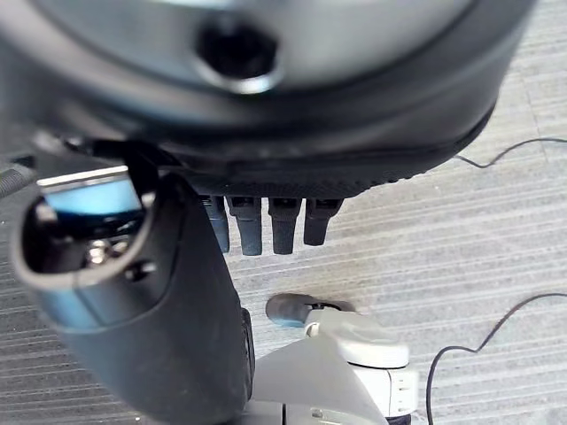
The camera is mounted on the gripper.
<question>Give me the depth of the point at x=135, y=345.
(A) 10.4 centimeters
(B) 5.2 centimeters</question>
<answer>B</answer>
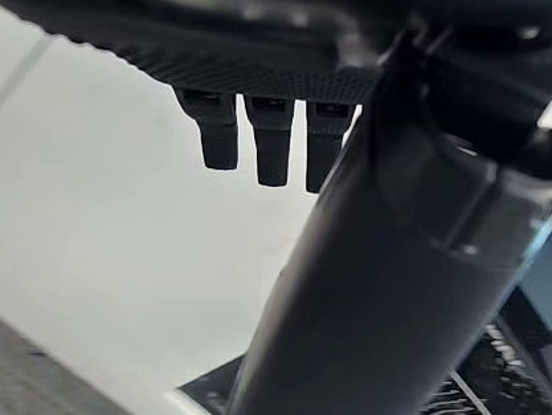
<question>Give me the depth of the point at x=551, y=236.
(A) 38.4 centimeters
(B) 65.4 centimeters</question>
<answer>A</answer>
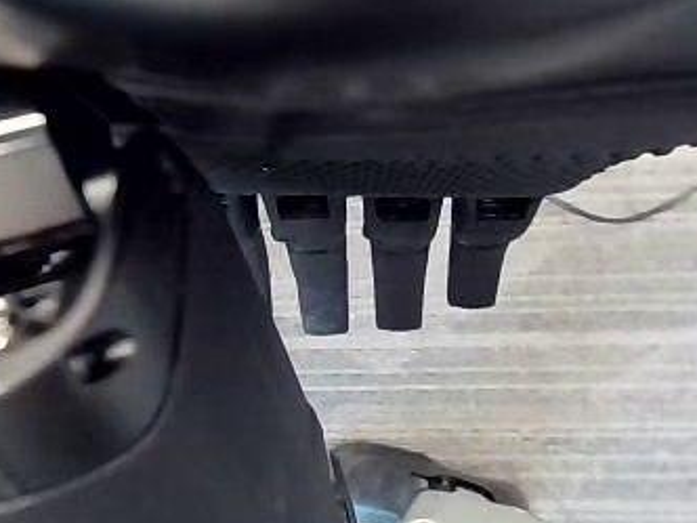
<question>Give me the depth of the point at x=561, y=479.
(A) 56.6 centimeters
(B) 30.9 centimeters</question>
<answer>A</answer>
